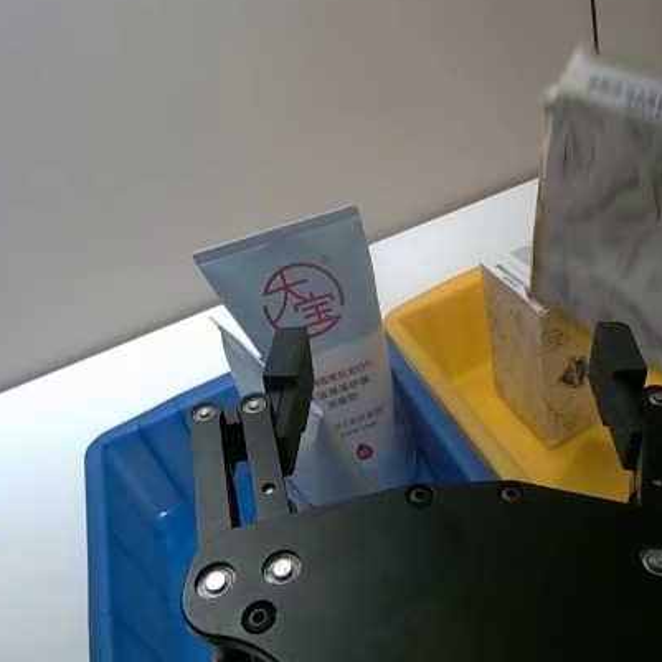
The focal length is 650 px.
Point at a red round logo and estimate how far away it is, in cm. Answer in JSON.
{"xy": [301, 291], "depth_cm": 26.2}
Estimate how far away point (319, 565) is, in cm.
10.9
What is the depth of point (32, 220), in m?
0.469
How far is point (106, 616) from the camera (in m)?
0.271
